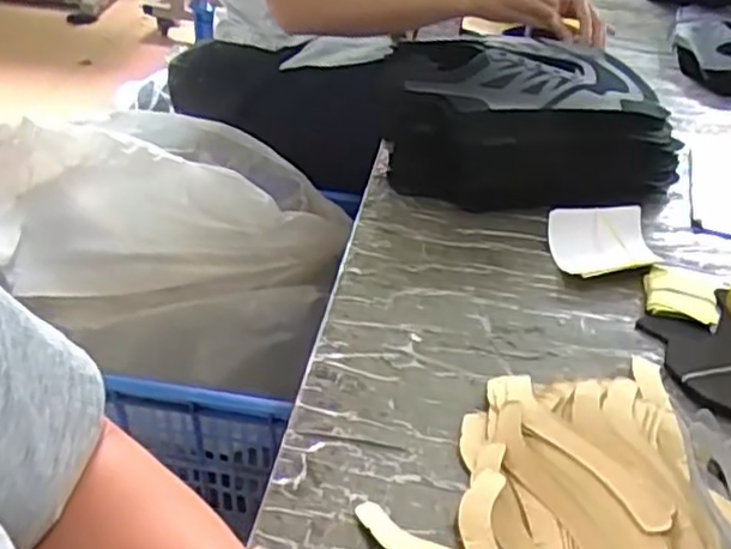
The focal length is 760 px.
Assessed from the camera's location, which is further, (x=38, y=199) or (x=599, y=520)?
(x=38, y=199)

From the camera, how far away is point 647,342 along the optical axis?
590 mm

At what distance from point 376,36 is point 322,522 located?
726 millimetres

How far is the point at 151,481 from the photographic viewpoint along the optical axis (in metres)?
0.38

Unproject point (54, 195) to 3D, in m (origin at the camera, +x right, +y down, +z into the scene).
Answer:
(-0.359, -0.092, 0.909)

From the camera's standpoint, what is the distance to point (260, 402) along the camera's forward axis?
2.507ft

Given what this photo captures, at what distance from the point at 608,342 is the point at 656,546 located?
0.20 meters

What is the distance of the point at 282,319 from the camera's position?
0.90 meters

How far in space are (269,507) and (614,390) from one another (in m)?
0.23

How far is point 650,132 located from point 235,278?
498 mm

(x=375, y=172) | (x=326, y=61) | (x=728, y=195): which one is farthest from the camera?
(x=326, y=61)

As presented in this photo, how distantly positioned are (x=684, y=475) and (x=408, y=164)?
419mm

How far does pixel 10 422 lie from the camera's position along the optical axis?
0.31 meters

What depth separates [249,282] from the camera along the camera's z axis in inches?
36.39

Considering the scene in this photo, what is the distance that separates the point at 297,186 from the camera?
3.468ft

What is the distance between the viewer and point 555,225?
69.3 centimetres

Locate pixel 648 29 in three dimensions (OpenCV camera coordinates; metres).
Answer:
(0.441, -0.382, 1.135)

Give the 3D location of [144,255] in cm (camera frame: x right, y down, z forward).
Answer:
(-25.7, -2.3, 91.2)

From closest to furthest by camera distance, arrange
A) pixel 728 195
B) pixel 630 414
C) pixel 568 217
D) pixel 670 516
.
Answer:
pixel 670 516, pixel 630 414, pixel 568 217, pixel 728 195

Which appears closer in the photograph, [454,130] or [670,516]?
[670,516]

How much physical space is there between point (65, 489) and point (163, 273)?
58.8 centimetres

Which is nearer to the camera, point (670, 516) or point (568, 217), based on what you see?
point (670, 516)

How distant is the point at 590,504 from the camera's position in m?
0.45
